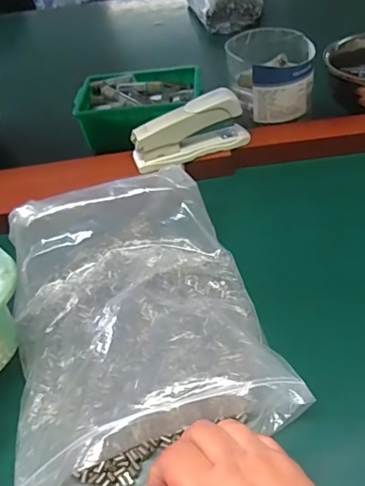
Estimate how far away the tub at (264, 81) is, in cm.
53.1
